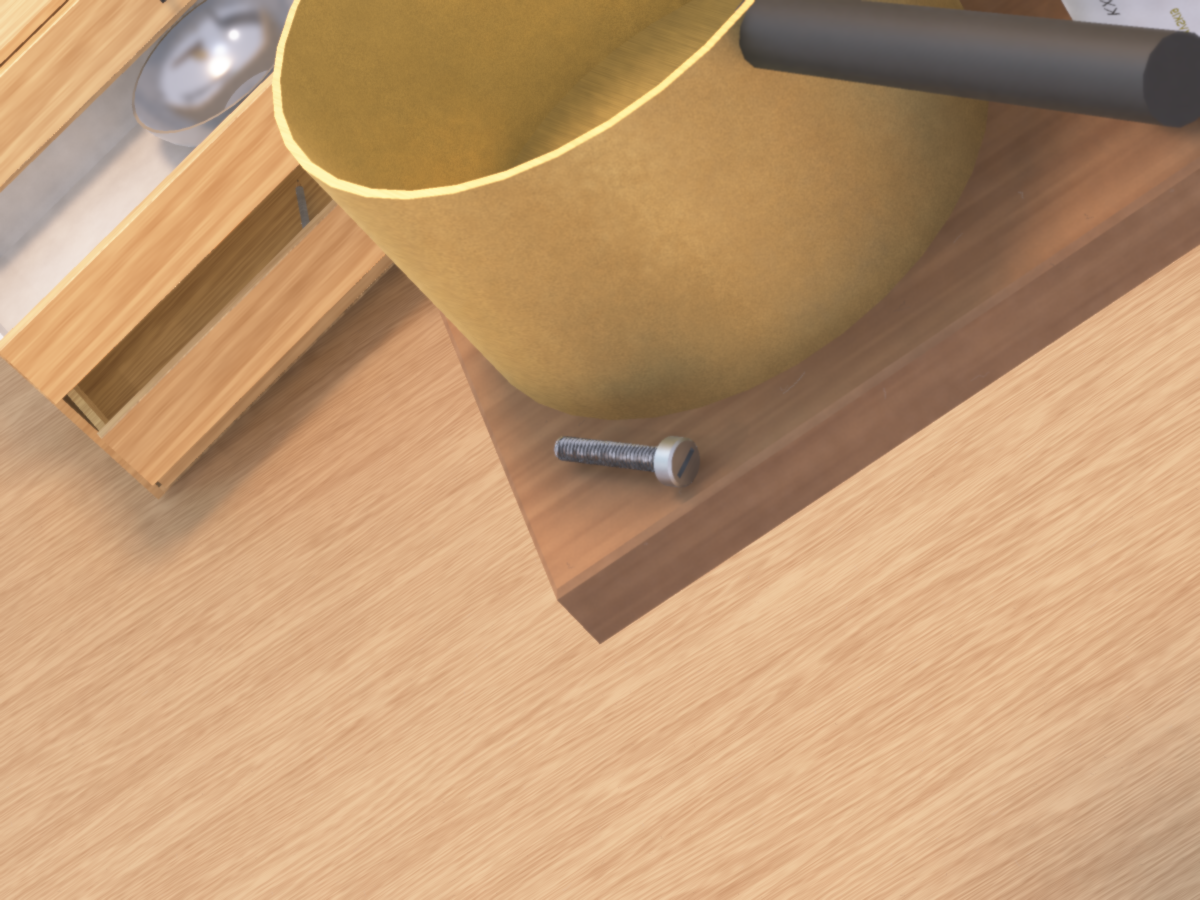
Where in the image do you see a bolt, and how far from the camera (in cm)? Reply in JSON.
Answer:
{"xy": [661, 459], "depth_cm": 79.6}

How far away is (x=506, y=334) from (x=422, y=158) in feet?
0.367

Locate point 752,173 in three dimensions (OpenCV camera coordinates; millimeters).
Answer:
(44, -79, 761)

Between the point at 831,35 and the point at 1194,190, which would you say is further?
the point at 1194,190

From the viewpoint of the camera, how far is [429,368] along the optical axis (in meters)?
2.481

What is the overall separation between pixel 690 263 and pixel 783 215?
0.100ft

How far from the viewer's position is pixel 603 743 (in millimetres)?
2085

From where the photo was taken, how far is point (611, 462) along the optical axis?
0.816 metres

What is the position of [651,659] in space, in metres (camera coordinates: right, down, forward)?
(0.041, 0.167, 2.112)

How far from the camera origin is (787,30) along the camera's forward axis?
0.715 metres

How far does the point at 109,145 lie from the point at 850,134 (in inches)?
69.81

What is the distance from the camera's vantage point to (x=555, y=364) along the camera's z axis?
0.821m

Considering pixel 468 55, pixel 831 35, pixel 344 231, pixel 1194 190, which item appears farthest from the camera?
pixel 344 231

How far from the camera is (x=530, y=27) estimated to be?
36.66 inches

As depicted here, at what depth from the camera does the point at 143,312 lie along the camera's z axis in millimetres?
2264

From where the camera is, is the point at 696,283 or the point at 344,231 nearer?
the point at 696,283

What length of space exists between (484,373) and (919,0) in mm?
196

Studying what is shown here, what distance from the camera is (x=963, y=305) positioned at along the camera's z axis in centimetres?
78.9
